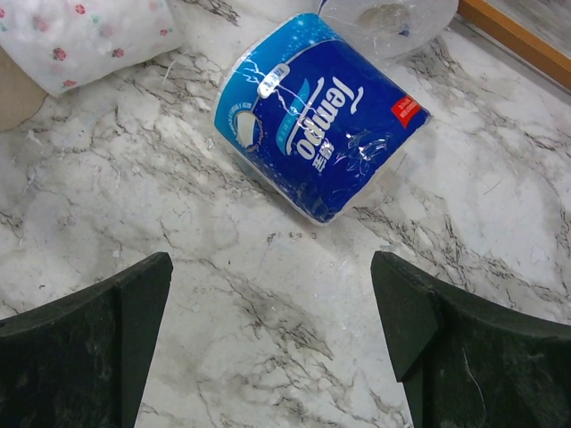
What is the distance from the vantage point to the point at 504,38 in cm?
30.3

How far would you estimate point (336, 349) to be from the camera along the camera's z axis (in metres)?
0.29

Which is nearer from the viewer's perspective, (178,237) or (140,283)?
(140,283)

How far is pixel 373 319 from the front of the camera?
0.29 metres

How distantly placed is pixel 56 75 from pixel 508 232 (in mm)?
384

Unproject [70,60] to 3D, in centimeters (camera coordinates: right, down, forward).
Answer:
(-15.8, -11.4, 25.4)

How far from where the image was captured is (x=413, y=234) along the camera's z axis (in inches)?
11.79

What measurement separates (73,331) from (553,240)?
0.36 m

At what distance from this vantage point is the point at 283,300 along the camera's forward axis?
0.29 m

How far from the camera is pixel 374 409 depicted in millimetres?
280

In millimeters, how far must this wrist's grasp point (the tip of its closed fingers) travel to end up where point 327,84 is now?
118

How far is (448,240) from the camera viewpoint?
11.78 inches

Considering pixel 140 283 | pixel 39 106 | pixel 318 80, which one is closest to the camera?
pixel 140 283

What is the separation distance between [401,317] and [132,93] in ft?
1.00

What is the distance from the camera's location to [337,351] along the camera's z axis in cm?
28.6

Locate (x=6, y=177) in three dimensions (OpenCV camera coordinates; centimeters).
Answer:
(-24.5, -3.3, 30.3)

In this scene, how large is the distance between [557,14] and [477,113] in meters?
0.13

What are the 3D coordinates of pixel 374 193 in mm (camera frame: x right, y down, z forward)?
(75, -19, 304)

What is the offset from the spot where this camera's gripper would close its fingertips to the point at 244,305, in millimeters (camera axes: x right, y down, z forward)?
(-29, 56, 142)

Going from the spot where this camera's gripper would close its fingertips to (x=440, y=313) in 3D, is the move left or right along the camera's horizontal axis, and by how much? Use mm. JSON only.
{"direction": "right", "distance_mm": 45}

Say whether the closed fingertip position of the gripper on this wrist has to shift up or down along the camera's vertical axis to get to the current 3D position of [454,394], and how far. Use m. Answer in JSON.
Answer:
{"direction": "down", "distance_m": 0.023}

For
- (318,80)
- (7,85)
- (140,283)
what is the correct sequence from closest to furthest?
(140,283) < (318,80) < (7,85)

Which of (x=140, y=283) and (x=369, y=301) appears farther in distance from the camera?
(x=369, y=301)

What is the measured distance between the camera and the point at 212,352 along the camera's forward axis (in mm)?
285

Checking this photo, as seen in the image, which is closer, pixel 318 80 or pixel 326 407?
pixel 318 80

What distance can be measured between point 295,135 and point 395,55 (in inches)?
6.08
